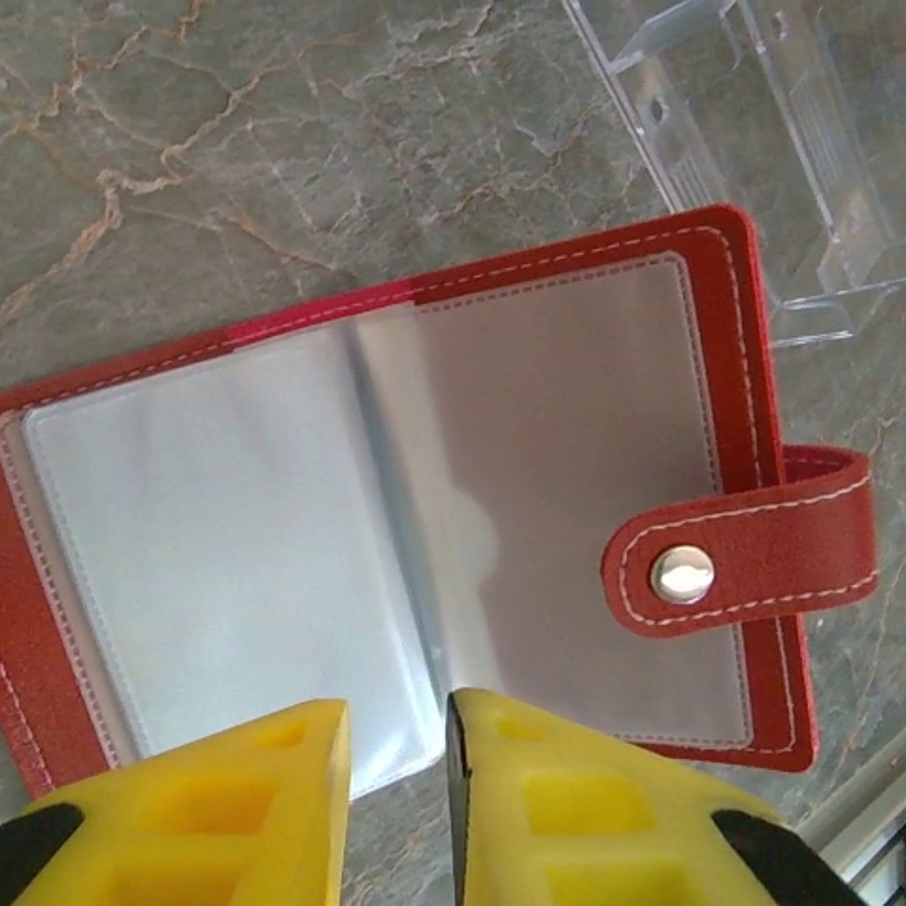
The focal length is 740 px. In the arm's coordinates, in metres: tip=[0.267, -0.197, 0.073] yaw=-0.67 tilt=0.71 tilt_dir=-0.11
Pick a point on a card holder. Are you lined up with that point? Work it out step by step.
Card holder: at (361, 548)
Where the gripper would land if it went straight down: (238, 625)
Error right in the picture ≈ 0.026 m
Error up in the picture ≈ 0.011 m
Picture right, in the arm's axes = (cos(yaw), sin(yaw)) = (cos(-0.67), sin(-0.67)) = (0.784, -0.621)
Picture up, in the arm's axes = (-sin(yaw), cos(yaw)) = (0.621, 0.784)
Move = error right × picture right + error up × picture up = 0.026 × (0.784, -0.621) + 0.011 × (0.621, 0.784) = (0.027, -0.008) m
Goal = tip + move = (0.267, -0.197) + (0.027, -0.008) = (0.294, -0.205) m
Distance to move = √(0.027² + (-0.008)²) = 0.028 m
Lined up (within 0.02 m)? 0.028 ≥ 0.02, so no
